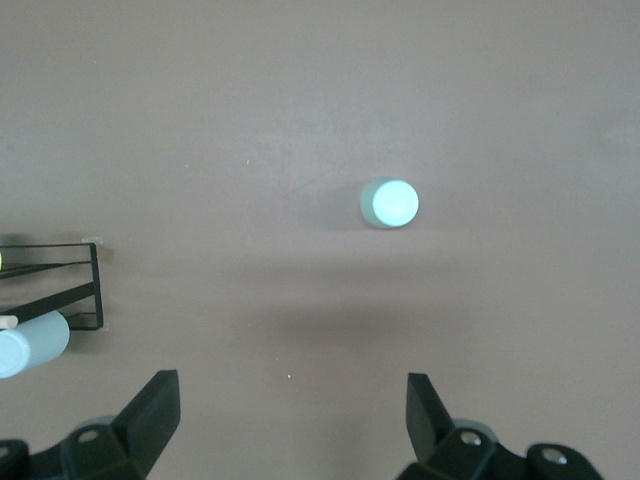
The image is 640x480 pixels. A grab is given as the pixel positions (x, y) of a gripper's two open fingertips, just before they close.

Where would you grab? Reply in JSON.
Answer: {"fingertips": [[385, 233], [390, 172]]}

